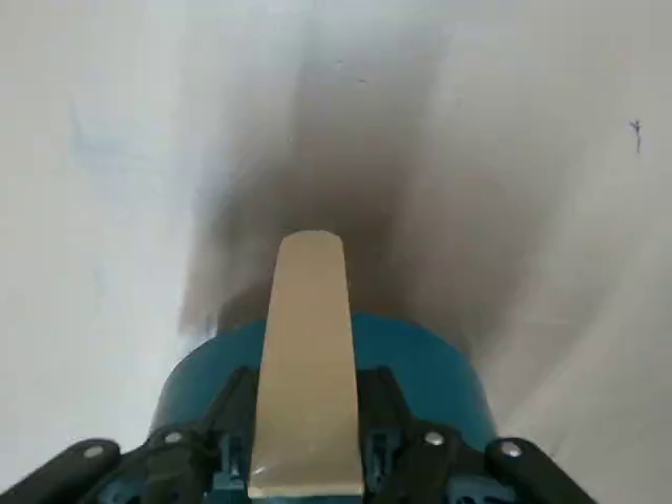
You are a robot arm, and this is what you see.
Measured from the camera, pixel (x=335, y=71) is 206 mm away.
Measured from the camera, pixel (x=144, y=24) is 189 mm away.
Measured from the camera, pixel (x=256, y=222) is 243 mm away.
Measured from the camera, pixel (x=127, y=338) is 278 mm away.
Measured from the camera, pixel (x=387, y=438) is 103 mm away.
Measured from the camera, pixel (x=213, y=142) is 218 mm away.
